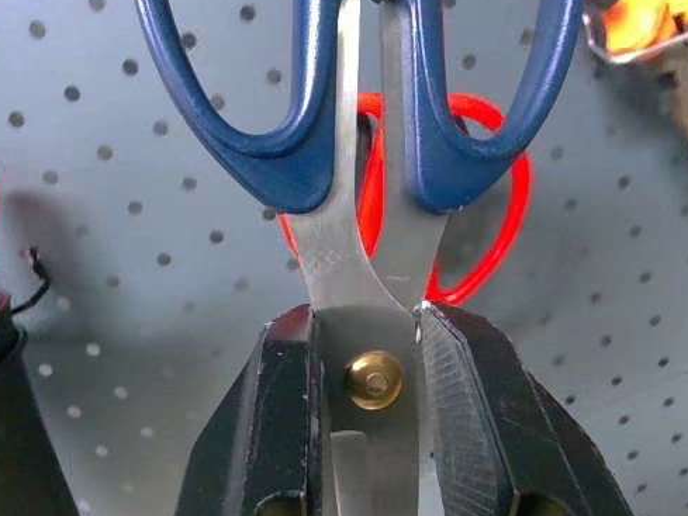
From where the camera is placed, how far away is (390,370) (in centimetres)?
9.8

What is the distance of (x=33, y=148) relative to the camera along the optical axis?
227mm

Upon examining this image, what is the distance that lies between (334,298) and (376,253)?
0.035 ft

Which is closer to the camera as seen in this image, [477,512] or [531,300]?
[477,512]

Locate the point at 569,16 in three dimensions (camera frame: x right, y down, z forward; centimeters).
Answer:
(3.7, -4.0, 9.5)

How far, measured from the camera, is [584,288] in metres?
0.278

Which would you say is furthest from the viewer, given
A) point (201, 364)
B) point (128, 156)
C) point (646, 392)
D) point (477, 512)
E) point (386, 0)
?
point (646, 392)

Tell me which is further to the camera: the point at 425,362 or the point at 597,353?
the point at 597,353

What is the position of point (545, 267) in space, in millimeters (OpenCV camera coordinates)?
(96, 5, 270)

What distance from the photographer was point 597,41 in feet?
0.746

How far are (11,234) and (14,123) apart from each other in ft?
0.155

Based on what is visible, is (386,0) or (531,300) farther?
(531,300)

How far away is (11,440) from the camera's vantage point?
0.619ft

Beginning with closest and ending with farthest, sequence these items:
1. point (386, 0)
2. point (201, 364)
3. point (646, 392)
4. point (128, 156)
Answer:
point (386, 0), point (128, 156), point (201, 364), point (646, 392)

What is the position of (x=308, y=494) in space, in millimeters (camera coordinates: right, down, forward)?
(-4, 26, 60)

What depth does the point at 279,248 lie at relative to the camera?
0.812 ft

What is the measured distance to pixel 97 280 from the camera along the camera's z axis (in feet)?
0.804

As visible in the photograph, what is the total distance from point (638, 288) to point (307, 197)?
0.813 ft

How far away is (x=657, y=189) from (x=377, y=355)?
0.729 ft

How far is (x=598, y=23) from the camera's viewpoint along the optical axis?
0.224 metres

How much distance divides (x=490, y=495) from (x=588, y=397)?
10.67 inches

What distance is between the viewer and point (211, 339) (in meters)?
0.261

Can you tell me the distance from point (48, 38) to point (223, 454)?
8.42 inches
